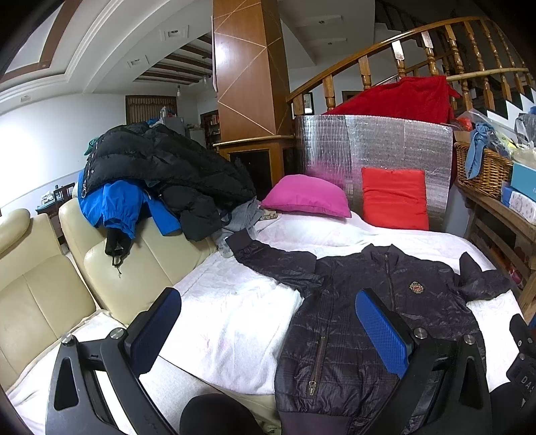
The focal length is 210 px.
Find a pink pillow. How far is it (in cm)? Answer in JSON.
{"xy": [298, 192], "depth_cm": 89.2}
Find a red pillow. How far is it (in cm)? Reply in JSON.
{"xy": [393, 195], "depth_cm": 95.5}
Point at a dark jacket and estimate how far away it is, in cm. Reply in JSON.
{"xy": [334, 381], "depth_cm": 28.6}
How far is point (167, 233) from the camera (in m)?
0.666
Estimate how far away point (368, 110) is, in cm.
93.8
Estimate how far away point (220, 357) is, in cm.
39.2
